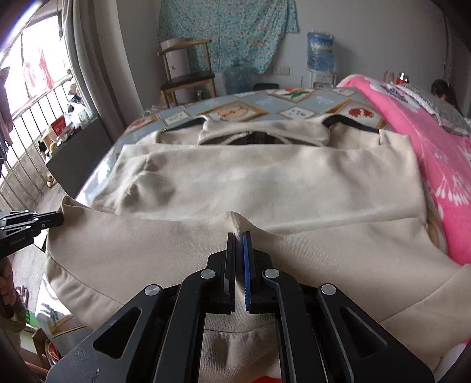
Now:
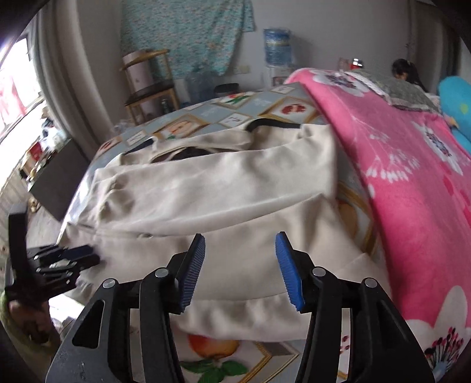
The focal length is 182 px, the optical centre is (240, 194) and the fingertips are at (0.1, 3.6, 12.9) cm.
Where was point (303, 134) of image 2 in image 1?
[383, 140]
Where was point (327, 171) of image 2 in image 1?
[416, 185]
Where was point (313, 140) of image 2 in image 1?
[394, 149]
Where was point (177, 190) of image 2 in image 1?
[242, 183]
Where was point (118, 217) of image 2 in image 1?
[149, 207]
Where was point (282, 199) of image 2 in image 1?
[384, 212]
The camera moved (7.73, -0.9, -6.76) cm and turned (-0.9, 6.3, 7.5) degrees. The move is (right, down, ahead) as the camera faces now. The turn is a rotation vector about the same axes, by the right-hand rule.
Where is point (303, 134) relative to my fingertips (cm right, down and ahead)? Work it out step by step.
In image 1: (383, 140)
Lens distortion: too large to triangulate
Depth by eye ~ 30.5 cm
Right of the camera ~ 11.7 cm
Down from the camera ~ -11.0 cm
From the fingertips = (right, down, depth) - fingertips = (11.7, -11.0, 30.5) - (0.1, 3.6, 12.9) = (11.6, -14.6, 17.6) cm
Between the fingers? no
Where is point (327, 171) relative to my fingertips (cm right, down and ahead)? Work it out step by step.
In image 1: (416, 185)
Lens distortion: too large to triangulate
Depth by eye ~ 23.9 cm
Right of the camera ~ 12.5 cm
Down from the camera ~ -3.3 cm
From the fingertips = (right, down, depth) - fingertips = (12.5, -3.3, 23.9) - (0.1, 3.6, 12.9) = (12.4, -6.9, 11.0) cm
Between the fingers? no
